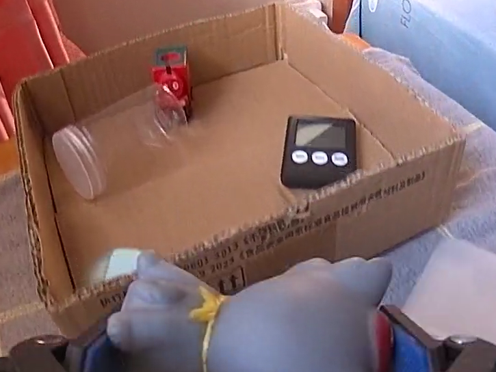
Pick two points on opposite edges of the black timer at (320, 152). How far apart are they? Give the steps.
True size ≈ 5.1 cm
Edge pixels: (283, 152), (355, 152)
Size in pixels = 355 - 283 = 72 px
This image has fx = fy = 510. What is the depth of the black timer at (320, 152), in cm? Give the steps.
Depth = focal length * true size / size in pixels = 510 * 5.1 / 72 = 36.1 cm
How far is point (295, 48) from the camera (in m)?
0.456
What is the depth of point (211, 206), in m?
0.343
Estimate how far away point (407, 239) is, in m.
0.327
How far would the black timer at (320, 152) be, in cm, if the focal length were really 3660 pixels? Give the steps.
Depth = focal length * true size / size in pixels = 3660 * 5.1 / 72 = 259.2 cm
